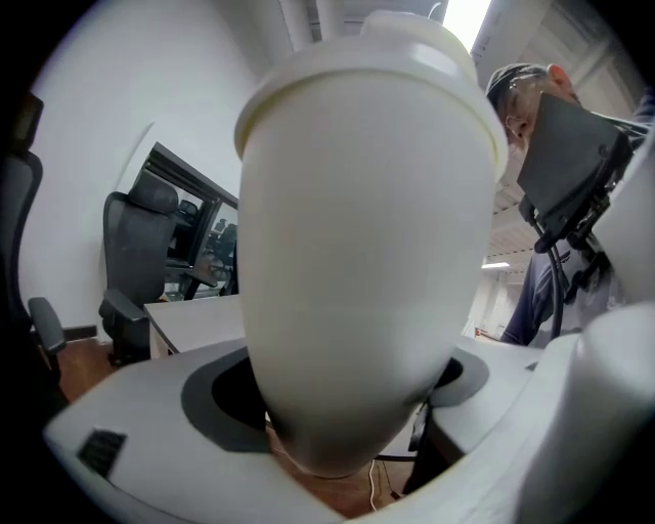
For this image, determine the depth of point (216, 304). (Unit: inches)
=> 20.3 in
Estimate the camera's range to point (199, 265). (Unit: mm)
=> 1383 mm
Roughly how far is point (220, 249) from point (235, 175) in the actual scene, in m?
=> 0.978 m
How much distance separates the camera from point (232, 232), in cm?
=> 177.2 cm
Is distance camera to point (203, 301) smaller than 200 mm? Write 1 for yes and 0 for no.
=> 0
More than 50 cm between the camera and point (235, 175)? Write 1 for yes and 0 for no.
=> 1
